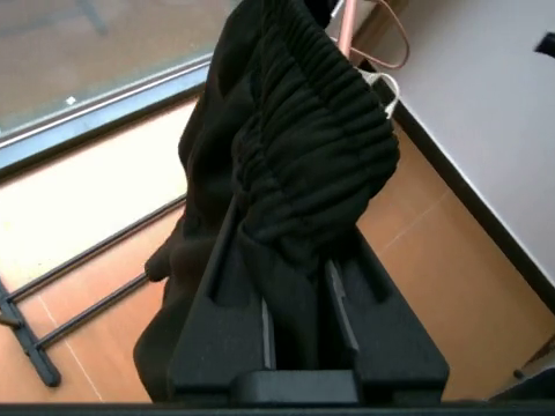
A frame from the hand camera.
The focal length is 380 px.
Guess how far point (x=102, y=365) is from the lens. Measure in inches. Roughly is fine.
Maybe 42 in.
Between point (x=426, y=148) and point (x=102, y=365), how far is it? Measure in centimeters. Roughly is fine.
It's about 157 cm.
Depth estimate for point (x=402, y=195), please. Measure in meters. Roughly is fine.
1.70 m, roughly.
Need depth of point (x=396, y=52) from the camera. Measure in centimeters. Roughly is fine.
The depth is 163 cm.
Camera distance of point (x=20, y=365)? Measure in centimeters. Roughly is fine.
Roughly 100 cm from the viewpoint.
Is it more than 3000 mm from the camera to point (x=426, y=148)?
Nope.
